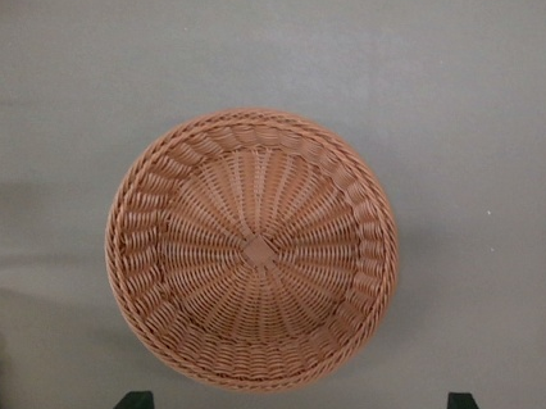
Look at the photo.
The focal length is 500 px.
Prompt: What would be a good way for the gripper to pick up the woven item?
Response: Pinch it gently by its braided rim and lift it slowly, keeping it level.

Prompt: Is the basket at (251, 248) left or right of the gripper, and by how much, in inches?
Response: Left: 3.3 in.

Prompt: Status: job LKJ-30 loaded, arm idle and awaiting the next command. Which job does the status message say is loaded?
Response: The loaded job is LKJ-30.

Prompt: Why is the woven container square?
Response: It isn't square; it's round.

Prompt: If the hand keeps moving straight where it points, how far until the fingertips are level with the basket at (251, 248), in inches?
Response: 15.1 in.

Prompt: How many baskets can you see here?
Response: Just one.

